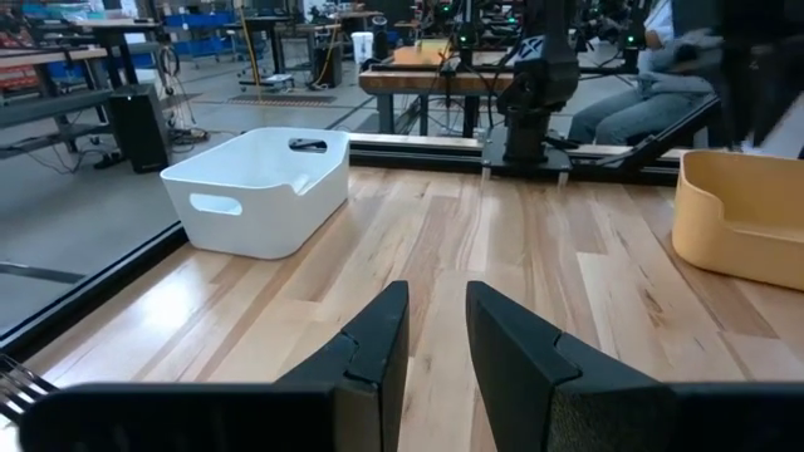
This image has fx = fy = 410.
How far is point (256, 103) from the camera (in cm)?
484.8
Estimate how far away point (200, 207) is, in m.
0.397
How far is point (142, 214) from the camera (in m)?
2.461
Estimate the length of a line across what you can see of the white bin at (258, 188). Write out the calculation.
True span ≈ 19.9 cm
Edge pixels: (184, 231), (348, 157)
Apparent span = √((348 - 184)² + (231 - 157)²) = 180 px
